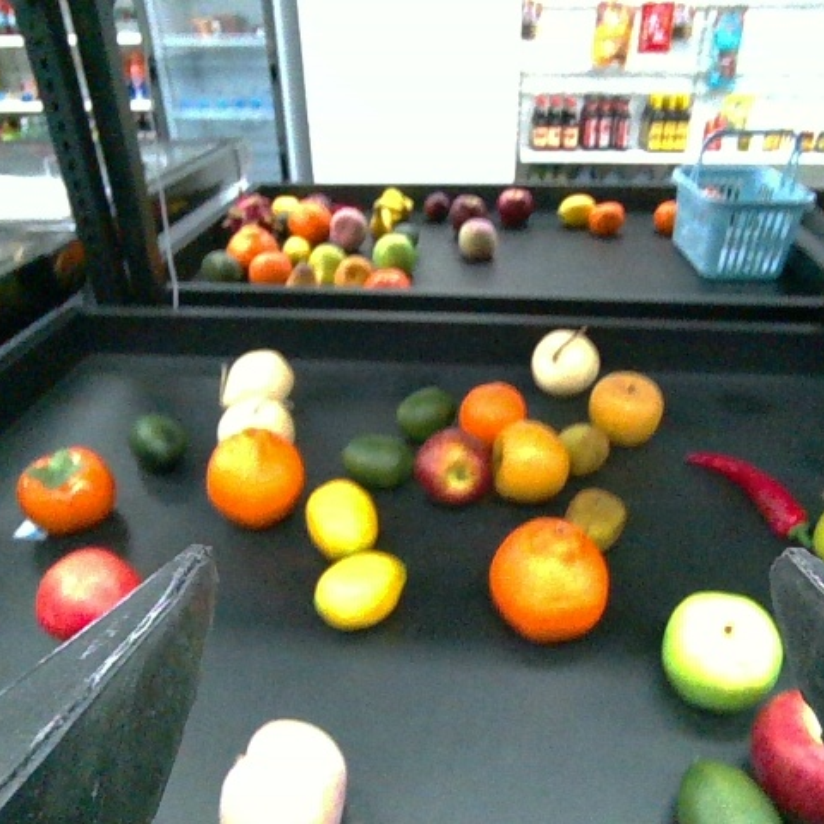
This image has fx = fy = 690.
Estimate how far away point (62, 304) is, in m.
1.037
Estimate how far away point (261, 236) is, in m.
1.359
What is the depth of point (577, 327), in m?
1.021
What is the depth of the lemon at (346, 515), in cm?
67.1
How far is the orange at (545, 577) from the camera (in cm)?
56.8
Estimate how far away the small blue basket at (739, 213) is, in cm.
141.6
